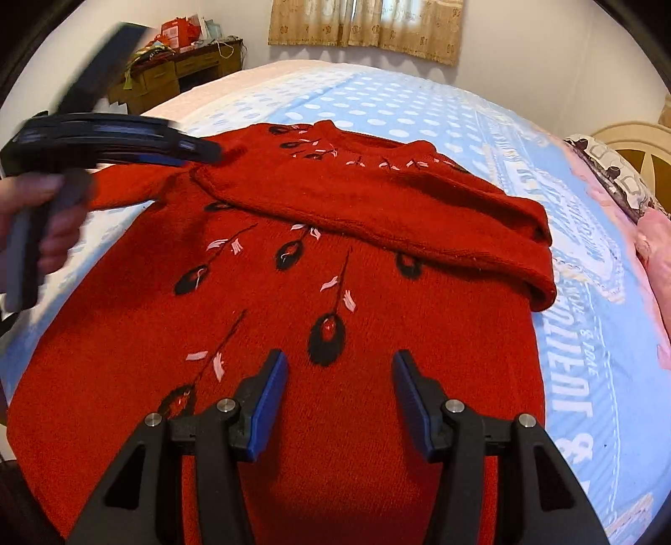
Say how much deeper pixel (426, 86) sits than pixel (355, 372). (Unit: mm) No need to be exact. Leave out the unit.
553
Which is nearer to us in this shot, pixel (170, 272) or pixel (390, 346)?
pixel (390, 346)
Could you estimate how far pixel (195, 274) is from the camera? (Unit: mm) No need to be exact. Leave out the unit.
153
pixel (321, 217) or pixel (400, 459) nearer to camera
pixel (400, 459)
